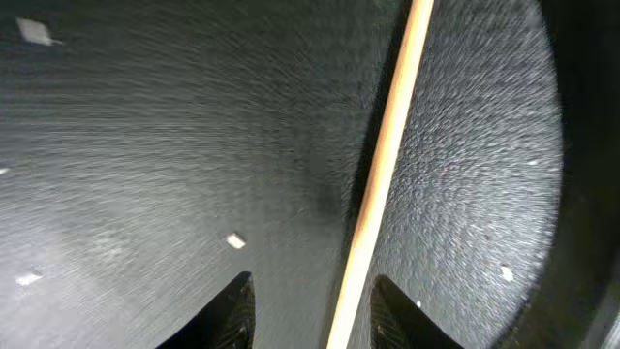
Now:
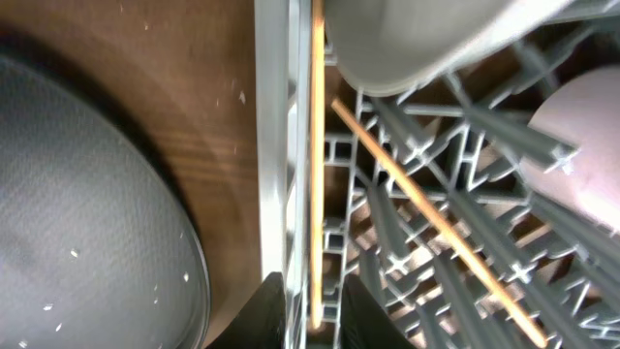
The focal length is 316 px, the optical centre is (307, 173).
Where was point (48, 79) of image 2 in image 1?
out of view
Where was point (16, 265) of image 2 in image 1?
[112, 274]
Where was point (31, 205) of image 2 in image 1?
[144, 133]
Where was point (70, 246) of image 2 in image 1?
[225, 228]
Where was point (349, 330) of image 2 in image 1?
on the gripper
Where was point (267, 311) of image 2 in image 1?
on the gripper
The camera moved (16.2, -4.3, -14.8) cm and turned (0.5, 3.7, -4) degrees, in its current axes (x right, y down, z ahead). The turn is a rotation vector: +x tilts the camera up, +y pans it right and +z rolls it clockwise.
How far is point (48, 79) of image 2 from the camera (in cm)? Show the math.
Match in image 1: out of view, so can't triangulate
Depth by eye ≈ 21.4 cm
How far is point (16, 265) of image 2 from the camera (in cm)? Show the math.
Match in image 1: (112, 274)
Lens distortion: small
Without the rotation = (112, 274) rotated by (-0.5, -3.7, 4) degrees = (75, 266)
Shift in x = 75 - 16 = 59 px
Pixels from centre = 75 - 307 = -232 px
Depth = (focal length × move right - pixels from centre × move ahead) / shift = (316 × 16.2 - (-232) × (-14.8)) / 59 = (5119.2 - 3433.6) / 59 = 1685.6 / 59 = 28.6 cm
